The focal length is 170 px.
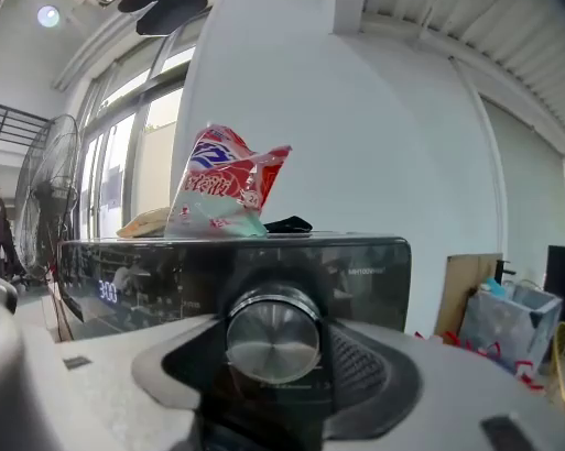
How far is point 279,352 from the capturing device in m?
0.077

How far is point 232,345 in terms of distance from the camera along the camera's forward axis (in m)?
0.078

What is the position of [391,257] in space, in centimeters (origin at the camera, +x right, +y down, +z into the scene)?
(7.3, 2.1, 10.0)

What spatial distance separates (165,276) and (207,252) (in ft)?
0.128

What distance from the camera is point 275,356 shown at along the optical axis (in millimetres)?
76

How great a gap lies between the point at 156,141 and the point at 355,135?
5.914 ft

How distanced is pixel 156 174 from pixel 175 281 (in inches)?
69.91

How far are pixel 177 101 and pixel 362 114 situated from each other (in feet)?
5.789

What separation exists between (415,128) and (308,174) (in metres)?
0.749

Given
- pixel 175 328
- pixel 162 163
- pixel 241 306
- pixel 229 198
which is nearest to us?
pixel 175 328

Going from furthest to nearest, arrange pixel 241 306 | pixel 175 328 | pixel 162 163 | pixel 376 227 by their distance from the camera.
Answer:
pixel 162 163
pixel 376 227
pixel 241 306
pixel 175 328

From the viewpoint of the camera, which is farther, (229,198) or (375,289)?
(229,198)

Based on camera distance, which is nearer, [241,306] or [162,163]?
[241,306]

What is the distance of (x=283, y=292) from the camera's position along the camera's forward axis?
3.62 inches

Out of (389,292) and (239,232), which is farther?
(239,232)

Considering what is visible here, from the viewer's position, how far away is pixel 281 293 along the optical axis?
0.300 feet

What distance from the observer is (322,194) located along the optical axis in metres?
0.849

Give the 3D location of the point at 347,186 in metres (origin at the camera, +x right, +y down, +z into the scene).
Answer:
(0.338, -0.206, 0.835)

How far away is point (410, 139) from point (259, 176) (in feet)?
3.478

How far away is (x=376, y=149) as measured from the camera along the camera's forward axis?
0.820 metres

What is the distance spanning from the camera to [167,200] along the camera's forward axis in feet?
4.313

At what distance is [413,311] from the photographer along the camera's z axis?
0.758 metres

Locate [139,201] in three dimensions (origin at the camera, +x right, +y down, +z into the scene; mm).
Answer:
(-1461, -270, 1388)
